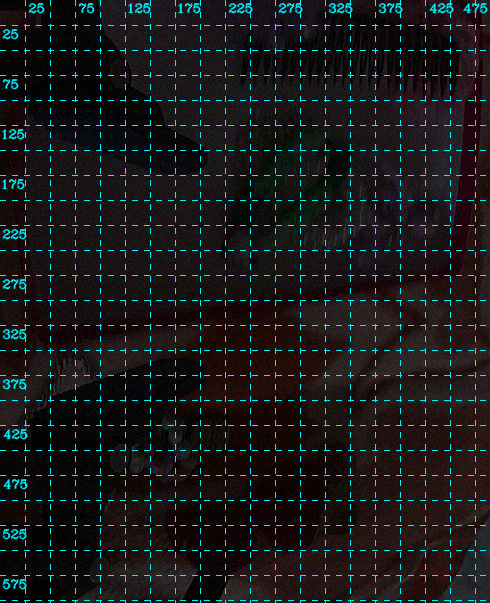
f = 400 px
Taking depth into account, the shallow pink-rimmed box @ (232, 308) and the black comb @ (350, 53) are 159 mm apart.
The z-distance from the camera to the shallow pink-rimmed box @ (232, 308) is 211 mm.
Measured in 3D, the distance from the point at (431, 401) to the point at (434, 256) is 171 mm.
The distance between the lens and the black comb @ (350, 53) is 192 mm.
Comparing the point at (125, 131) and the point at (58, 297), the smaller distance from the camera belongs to the point at (125, 131).
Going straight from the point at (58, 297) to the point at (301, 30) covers 176 mm.
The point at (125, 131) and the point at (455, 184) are 266 mm apart.
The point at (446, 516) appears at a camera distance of 453 mm.
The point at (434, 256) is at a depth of 279 mm.
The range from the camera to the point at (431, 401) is 369 mm.
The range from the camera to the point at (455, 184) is 265 mm.
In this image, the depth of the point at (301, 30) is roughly 162 mm.
